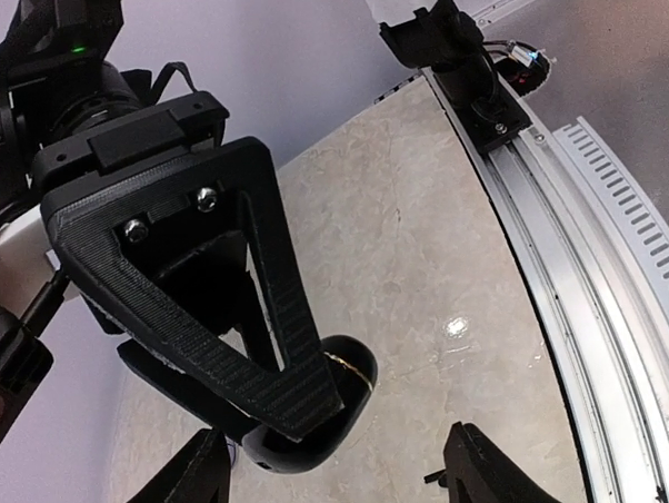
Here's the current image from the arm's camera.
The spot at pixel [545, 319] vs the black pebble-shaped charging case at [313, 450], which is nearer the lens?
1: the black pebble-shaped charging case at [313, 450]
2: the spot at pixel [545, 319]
1: the black pebble-shaped charging case at [313, 450]
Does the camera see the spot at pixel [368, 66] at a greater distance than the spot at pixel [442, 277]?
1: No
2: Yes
2: Yes
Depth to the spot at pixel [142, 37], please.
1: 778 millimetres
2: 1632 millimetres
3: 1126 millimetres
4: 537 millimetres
4: 537 millimetres
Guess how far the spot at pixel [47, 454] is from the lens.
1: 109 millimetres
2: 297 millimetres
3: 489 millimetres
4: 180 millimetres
3: 489 millimetres
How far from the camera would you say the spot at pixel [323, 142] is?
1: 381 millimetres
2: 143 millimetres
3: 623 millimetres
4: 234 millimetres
3: 623 millimetres
